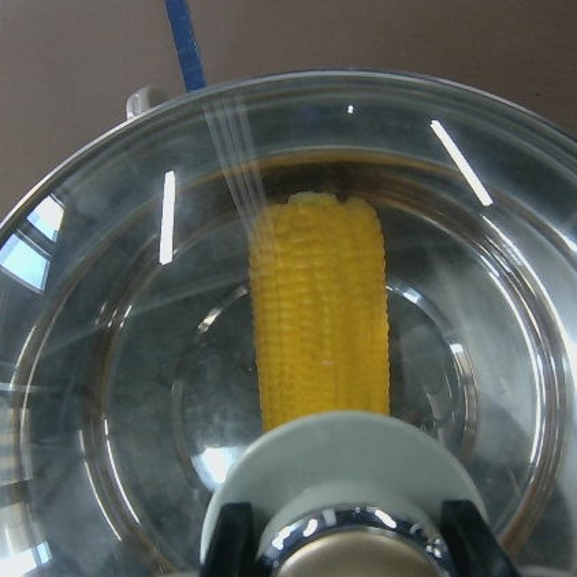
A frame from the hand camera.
Input: Along the line the hand is pointing, how far ahead of the fingertips does the corn lie (centimetres)? No need to be exact. Reply in plain English.
Output: About 7 cm, forward only.
Input: Where do I need to move, side to side and up and down, to be pointing at the corn (centimetres)? No need to be exact. Reply in plain English.
Output: You'd go 1 cm to the left and 6 cm up.
